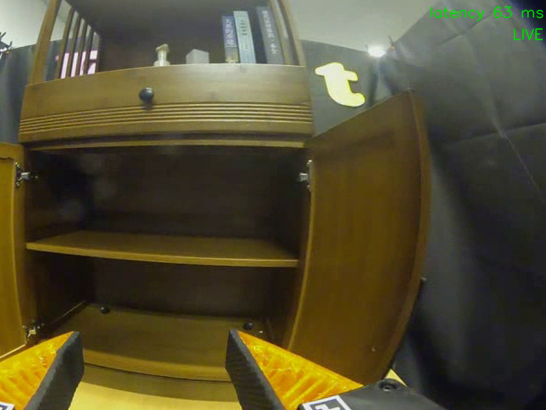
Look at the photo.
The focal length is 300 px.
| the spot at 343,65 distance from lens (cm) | 133.3 |
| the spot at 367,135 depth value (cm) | 30.9 |
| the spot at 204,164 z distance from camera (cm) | 81.7 |
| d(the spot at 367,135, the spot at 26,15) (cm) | 188.5 |
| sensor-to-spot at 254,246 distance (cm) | 62.4 |
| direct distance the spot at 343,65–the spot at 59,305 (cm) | 162.2 |
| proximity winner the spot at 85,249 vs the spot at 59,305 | spot at 85,249 |
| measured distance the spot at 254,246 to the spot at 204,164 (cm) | 33.9 |
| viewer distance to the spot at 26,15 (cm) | 89.7 |
